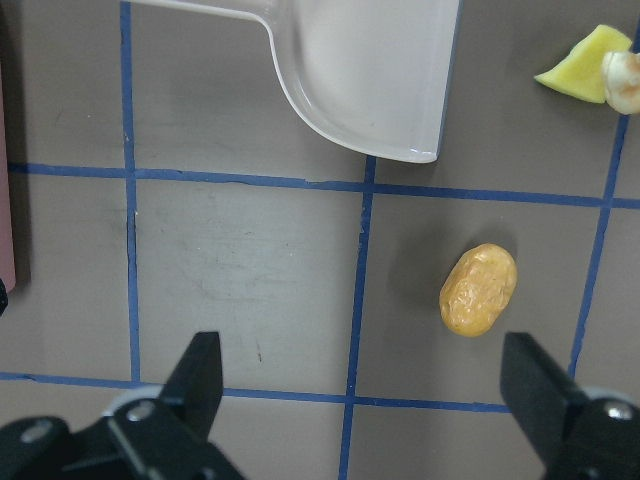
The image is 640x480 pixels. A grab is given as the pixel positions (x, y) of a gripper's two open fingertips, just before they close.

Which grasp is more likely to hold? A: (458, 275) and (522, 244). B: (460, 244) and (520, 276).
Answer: B

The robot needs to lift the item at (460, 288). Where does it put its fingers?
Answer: [[432, 307], [518, 286]]

